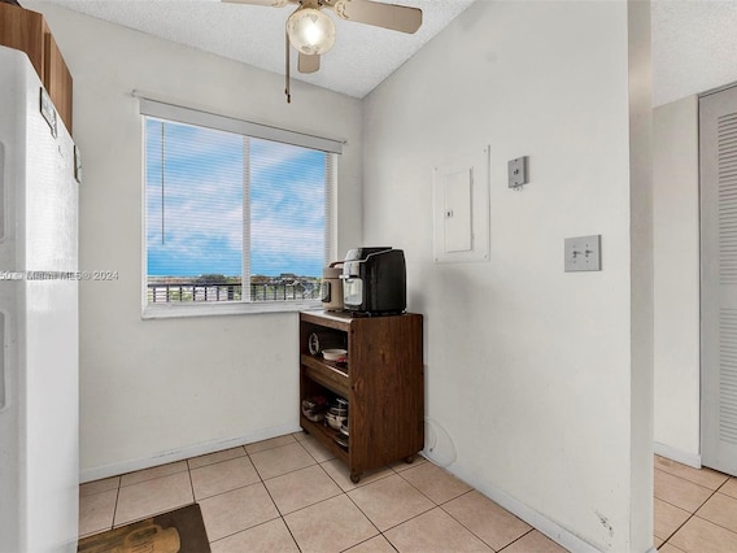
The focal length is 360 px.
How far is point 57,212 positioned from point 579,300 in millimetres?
1826

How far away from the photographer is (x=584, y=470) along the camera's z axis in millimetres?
1448

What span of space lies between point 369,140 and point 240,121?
983 mm

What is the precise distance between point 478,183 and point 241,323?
175 centimetres

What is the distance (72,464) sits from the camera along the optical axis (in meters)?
1.25

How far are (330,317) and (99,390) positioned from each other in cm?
135

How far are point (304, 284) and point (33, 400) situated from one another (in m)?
2.05

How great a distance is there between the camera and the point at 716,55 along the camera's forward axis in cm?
196

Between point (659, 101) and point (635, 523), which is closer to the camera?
point (635, 523)

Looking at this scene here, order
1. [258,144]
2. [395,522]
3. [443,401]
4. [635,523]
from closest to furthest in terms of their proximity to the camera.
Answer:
[635,523] < [395,522] < [443,401] < [258,144]

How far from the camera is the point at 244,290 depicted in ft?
8.34

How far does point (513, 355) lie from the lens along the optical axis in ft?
5.69

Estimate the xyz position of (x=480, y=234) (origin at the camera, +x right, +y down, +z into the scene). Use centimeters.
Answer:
(60, -23, 191)

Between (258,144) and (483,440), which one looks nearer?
(483,440)

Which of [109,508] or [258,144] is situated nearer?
[109,508]

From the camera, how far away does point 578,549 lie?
145 cm

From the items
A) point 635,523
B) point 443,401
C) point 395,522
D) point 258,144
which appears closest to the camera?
point 635,523

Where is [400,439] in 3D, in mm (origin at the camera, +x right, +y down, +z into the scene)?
(187, 965, 2118)

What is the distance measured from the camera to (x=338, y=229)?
112 inches

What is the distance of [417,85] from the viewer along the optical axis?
235 cm

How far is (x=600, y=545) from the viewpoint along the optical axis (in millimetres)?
1387

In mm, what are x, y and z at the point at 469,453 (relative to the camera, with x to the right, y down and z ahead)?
(551, 972, 1964)

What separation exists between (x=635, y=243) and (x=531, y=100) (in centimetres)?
80
